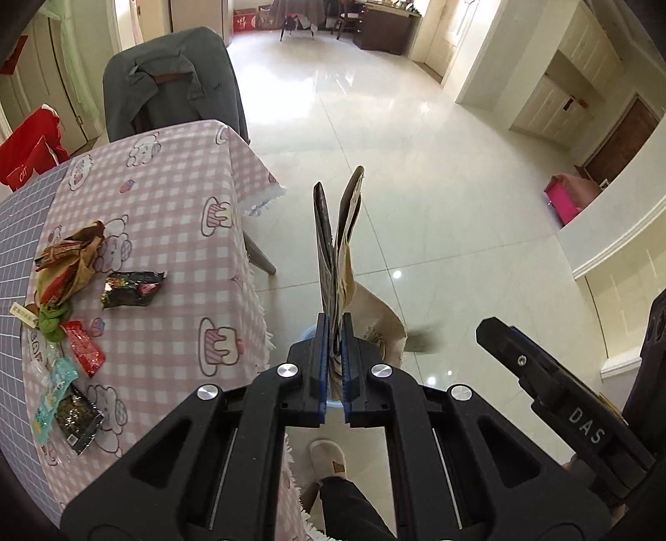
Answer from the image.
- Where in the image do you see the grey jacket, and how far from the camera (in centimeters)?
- x=166, y=78, 60.5 centimetres
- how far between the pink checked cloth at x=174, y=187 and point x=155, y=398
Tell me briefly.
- Straight line: 24.8 centimetres.
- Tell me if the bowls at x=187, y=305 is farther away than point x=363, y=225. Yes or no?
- I can't see the bowls here.
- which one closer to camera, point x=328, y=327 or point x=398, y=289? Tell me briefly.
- Going with point x=328, y=327.
